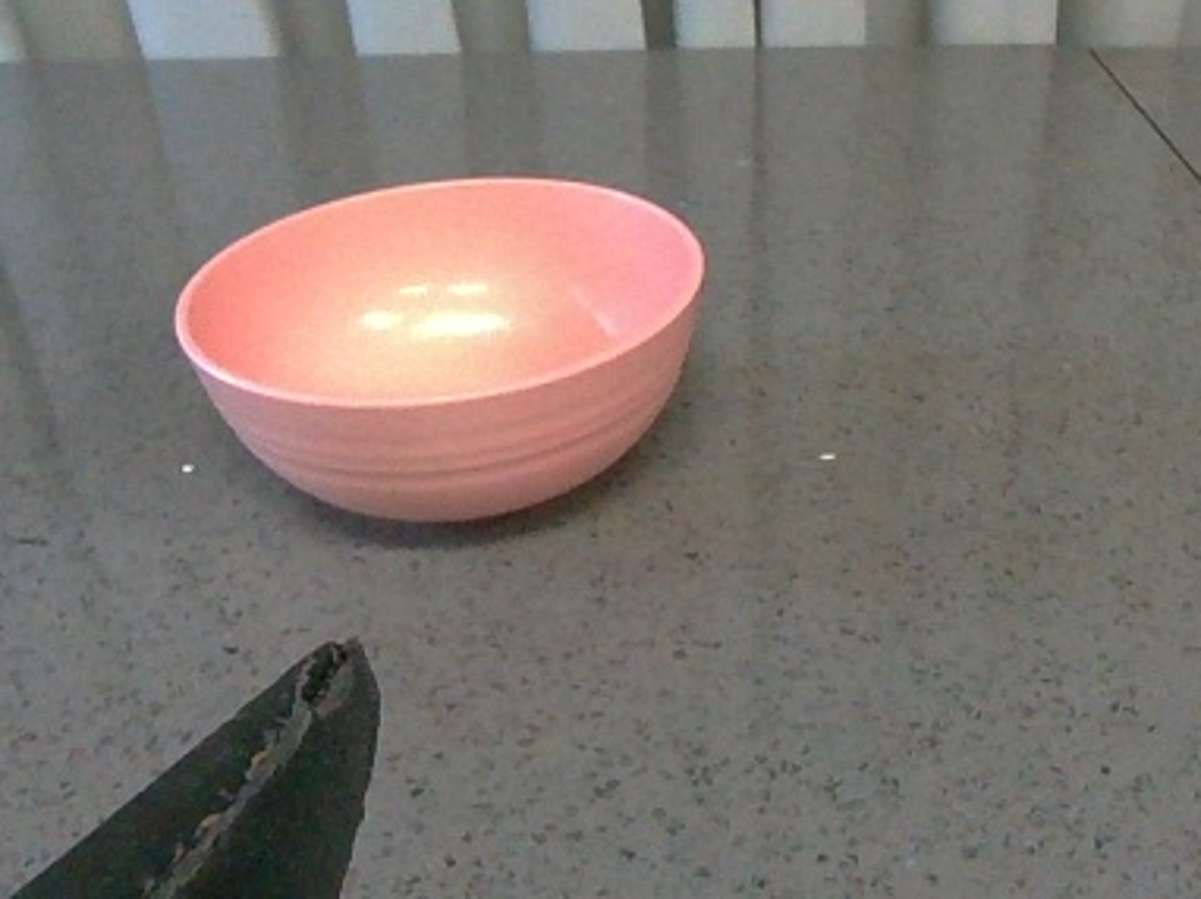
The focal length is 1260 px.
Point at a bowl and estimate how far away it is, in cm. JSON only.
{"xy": [438, 353], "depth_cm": 37.6}
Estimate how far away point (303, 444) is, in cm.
27.8
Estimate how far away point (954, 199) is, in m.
0.51
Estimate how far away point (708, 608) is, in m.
0.29
